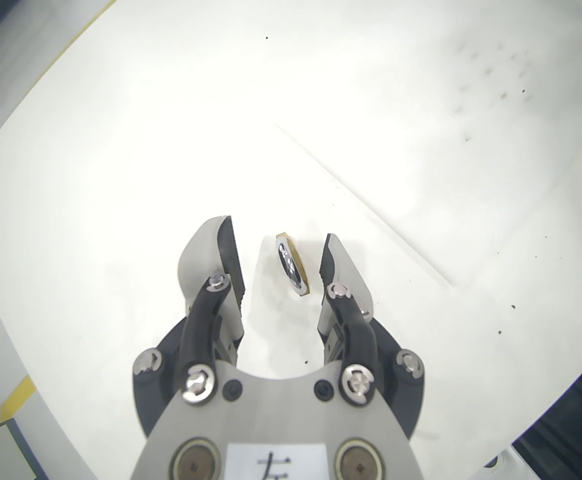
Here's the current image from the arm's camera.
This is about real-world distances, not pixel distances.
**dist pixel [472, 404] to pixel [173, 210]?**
approx. 299 mm

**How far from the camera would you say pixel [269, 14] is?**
approx. 191 mm

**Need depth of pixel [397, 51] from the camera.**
approx. 174 mm

